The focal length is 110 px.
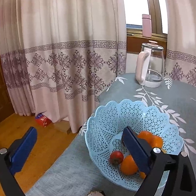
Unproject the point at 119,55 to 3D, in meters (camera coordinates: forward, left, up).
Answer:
(0.666, -0.147, 0.269)

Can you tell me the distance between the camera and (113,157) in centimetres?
17.8

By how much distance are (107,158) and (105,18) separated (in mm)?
686

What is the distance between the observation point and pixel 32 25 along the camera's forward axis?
2.412 feet

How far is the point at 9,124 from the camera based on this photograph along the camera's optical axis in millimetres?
1138

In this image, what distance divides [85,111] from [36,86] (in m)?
0.605

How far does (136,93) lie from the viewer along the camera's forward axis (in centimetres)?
42.0

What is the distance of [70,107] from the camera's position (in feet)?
3.004

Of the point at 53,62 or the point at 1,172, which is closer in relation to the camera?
the point at 1,172

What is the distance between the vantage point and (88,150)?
15.8 centimetres

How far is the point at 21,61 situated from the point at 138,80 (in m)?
1.200

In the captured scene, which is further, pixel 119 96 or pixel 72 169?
pixel 119 96

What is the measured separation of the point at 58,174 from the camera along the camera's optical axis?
0.548 feet

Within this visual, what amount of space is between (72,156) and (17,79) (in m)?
1.239

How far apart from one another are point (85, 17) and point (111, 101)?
0.623m

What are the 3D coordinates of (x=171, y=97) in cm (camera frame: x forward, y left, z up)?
(39.9, -32.1, 0.2)

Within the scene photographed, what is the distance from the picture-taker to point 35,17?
0.685 metres

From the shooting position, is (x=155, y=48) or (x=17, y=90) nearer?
(x=155, y=48)

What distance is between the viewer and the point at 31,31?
0.768 meters

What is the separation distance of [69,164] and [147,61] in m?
0.459

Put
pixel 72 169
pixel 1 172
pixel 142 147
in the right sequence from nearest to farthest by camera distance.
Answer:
pixel 1 172
pixel 142 147
pixel 72 169

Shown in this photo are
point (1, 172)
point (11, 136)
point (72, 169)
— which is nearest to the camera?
point (1, 172)

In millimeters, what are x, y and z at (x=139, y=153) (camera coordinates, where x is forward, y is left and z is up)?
(79, -36, -46)
